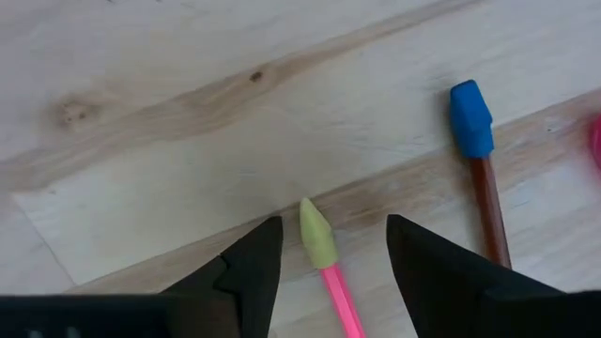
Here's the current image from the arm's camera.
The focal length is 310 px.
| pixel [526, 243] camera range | 123 millimeters |
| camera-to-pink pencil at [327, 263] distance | 110 millimeters |
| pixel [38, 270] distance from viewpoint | 105 millimeters |
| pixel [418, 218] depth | 115 millimeters |
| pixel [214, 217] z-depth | 106 millimeters |
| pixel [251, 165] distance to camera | 102 millimeters |
